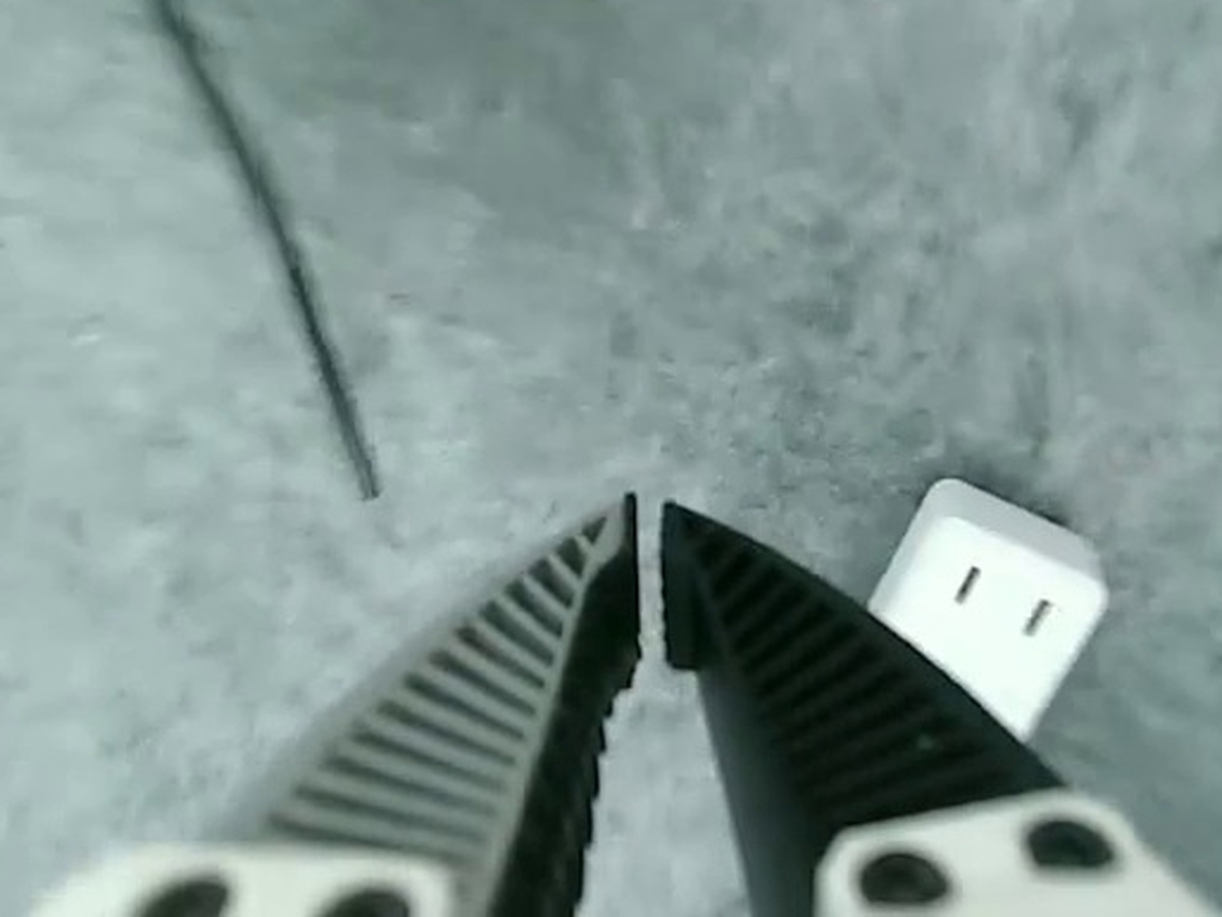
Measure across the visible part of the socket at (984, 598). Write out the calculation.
Actual span ≈ 3.1 cm
Edge pixels: (899, 547), (1077, 654)
Apparent span = √((1077 − 899)² + (654 − 547)²) = 208 px
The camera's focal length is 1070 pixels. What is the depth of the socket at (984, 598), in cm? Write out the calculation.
Depth = focal length × actual span / apparent span = 1070 × 3.1 / 208 = 15.9 cm
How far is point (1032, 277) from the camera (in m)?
0.167
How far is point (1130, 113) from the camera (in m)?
0.157
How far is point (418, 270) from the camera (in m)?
0.179
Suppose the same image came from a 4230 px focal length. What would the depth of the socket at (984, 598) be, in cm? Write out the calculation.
Depth = focal length × actual span / apparent span = 4230 × 3.1 / 208 = 63.0 cm
